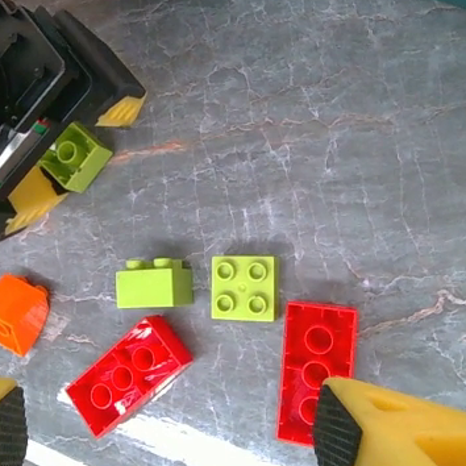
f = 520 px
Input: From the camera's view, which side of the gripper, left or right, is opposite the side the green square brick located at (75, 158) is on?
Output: Right.
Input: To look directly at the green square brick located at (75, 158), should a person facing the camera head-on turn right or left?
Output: Right.
